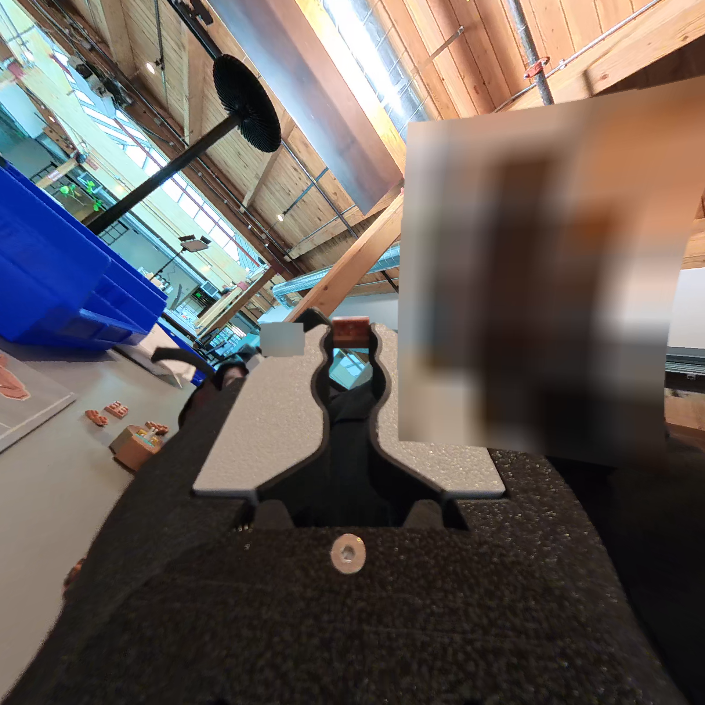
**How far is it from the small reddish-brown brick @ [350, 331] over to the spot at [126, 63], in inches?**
Approximately 268.7 in.

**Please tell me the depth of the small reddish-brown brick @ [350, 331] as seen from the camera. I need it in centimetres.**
Close to 12.9 cm.

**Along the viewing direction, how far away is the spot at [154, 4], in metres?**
Close to 3.318 m.

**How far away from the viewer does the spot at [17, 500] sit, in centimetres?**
It's 13.1 cm away.

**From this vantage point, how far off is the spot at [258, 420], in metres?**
Somewhere near 0.078 m.

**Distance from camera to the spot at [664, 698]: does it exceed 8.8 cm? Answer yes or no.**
no

